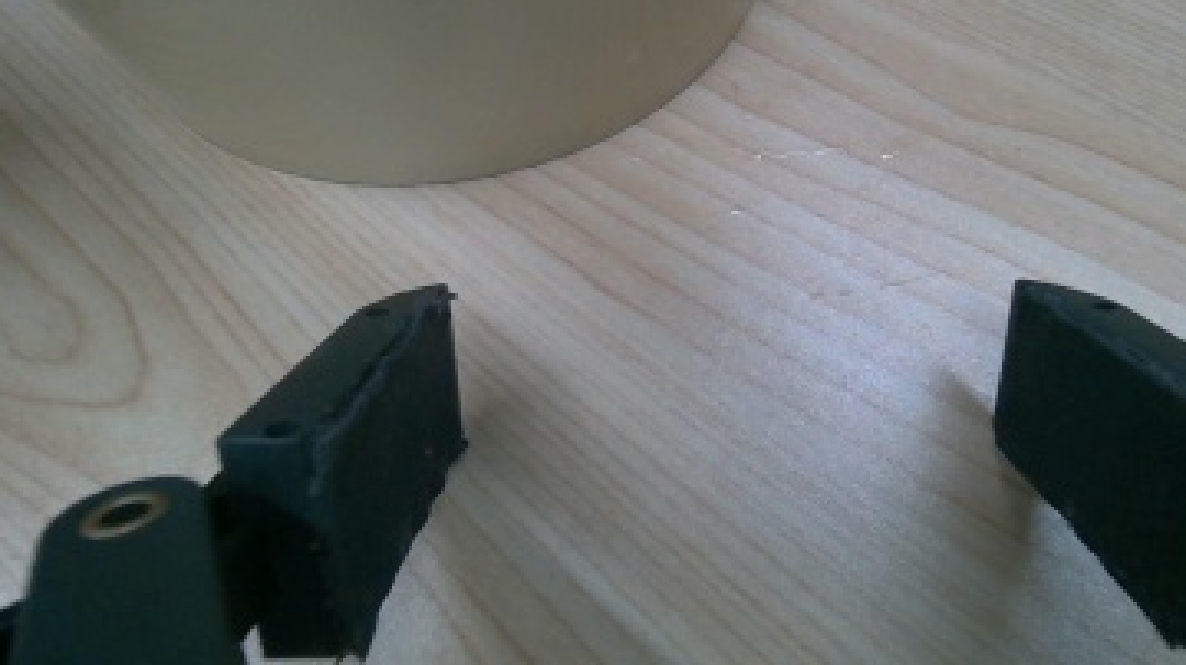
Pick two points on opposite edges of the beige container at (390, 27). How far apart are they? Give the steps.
True size ≈ 10.1 cm
Opposite edges: (90, 29), (733, 29)
Size in pixels = 733 - 90 = 643 px
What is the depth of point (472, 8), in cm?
9.3
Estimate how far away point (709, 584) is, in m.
0.092
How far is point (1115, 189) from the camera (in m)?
0.122
